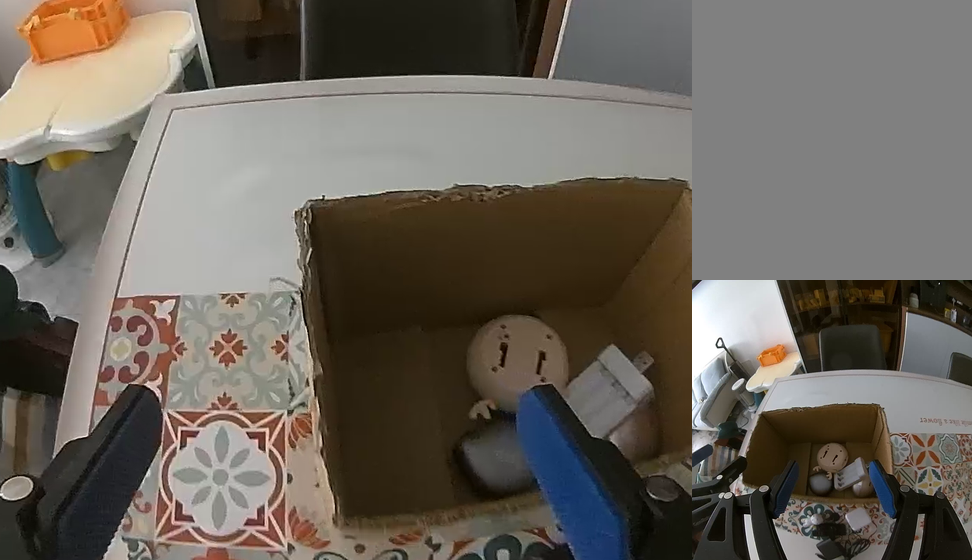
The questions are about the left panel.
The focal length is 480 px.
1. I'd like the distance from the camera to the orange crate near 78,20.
Approximately 101.2 cm
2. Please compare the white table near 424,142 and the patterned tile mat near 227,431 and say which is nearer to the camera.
The patterned tile mat
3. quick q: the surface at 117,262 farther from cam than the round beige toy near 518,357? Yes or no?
Yes
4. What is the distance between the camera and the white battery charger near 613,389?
Approximately 27.3 cm
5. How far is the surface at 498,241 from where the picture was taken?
Approximately 25.8 cm
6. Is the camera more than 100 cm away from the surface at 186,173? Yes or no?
No
